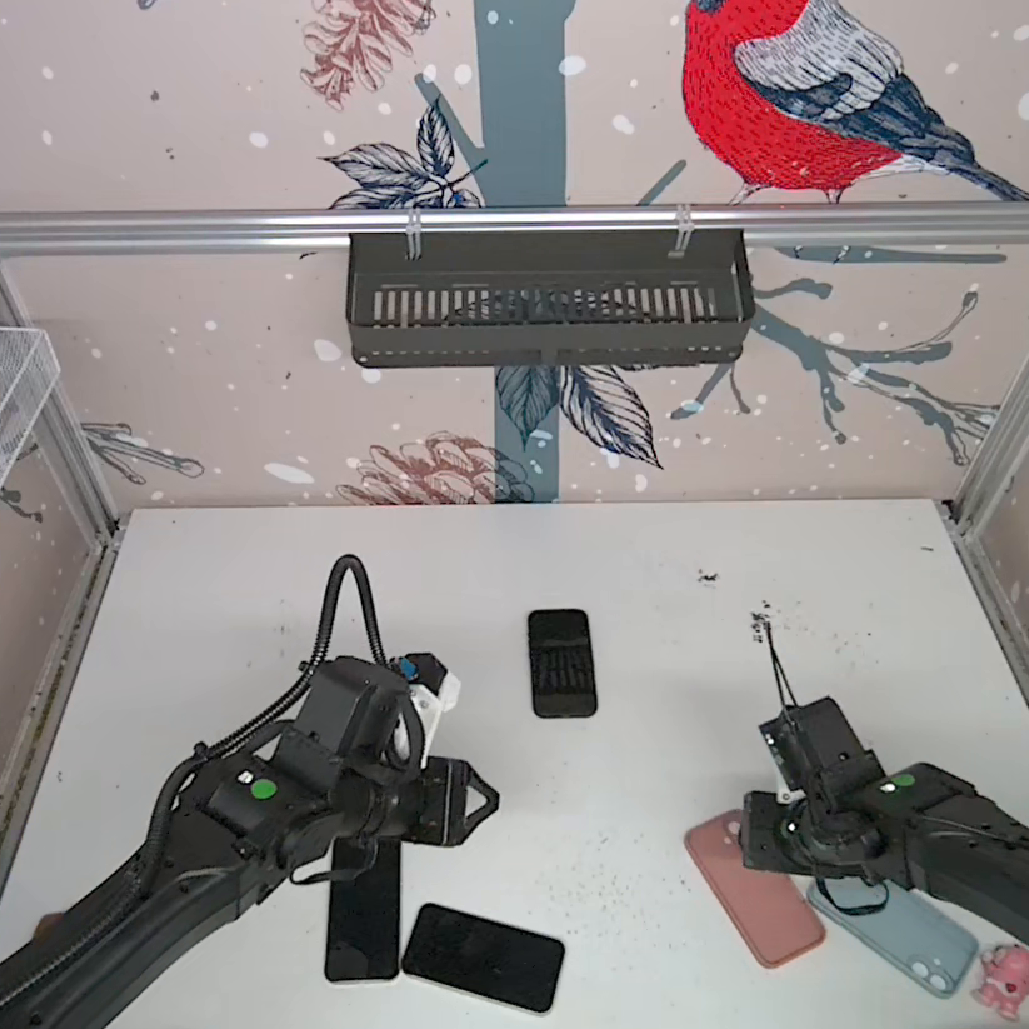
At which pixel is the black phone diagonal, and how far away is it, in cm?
(564, 683), 105.3 cm
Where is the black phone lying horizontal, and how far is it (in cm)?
(481, 968), 83.2 cm
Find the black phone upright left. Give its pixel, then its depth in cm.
(364, 923), 87.8 cm
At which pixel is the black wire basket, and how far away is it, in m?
(419, 299), 0.956 m
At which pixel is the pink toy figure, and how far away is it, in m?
(1005, 985), 0.815 m
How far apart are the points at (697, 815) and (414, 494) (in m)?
0.580
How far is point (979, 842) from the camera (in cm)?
57.0
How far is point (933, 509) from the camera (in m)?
1.243
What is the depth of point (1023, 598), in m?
1.162
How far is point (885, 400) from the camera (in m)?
1.149
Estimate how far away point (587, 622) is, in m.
1.115
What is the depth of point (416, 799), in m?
0.687
